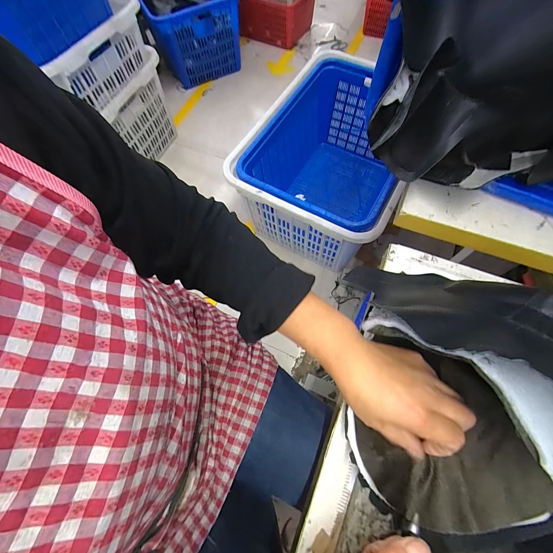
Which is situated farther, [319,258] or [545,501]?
[319,258]

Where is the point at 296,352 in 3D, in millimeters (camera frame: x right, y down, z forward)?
(79, 299, 1053)

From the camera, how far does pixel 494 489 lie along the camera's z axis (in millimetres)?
229

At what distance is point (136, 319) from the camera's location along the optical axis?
0.194 metres

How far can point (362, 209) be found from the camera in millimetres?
1339

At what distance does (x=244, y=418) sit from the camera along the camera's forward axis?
383mm

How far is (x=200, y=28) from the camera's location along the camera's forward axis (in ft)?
4.782

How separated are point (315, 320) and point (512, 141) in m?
0.382

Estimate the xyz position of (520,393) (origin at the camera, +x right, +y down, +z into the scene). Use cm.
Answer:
(16.7, 8.0, 18.4)

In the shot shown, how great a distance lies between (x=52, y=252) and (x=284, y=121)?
1.146m

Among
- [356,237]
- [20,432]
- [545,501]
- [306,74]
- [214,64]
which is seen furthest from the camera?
[214,64]

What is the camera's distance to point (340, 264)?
1.115m

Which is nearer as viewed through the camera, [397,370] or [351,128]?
[397,370]

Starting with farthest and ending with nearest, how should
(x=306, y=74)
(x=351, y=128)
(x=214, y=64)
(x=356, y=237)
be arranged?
(x=214, y=64) > (x=351, y=128) > (x=306, y=74) > (x=356, y=237)

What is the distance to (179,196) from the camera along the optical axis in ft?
0.902

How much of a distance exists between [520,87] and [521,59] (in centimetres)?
3.1

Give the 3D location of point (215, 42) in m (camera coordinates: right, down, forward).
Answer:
(-0.351, -1.337, 1.532)

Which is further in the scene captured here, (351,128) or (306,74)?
(351,128)

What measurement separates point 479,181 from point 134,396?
1.570ft

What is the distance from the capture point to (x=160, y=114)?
1363 millimetres

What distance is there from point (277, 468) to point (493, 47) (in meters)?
0.587

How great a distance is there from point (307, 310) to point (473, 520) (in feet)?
0.730

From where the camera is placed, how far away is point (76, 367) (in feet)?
0.503
